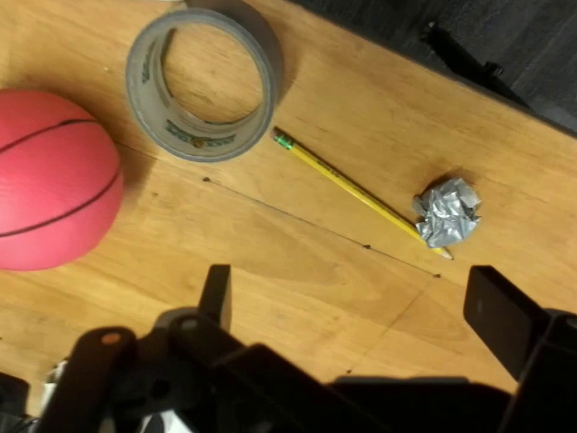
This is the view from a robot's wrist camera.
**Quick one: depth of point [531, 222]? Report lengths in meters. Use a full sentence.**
From the viewpoint of this photo, point [531, 222] is 0.348 m away.

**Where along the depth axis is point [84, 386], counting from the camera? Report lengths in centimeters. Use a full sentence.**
Point [84, 386] lies at roughly 8.8 cm from the camera.

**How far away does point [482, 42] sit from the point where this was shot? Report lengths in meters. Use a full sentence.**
The range from the camera to point [482, 42] is 1.114 m.

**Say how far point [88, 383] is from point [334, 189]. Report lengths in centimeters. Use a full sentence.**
Measured point to point, point [88, 383] and point [334, 189] are 27.2 cm apart.

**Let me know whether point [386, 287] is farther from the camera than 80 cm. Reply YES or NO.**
NO

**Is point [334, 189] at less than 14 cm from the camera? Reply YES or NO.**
NO

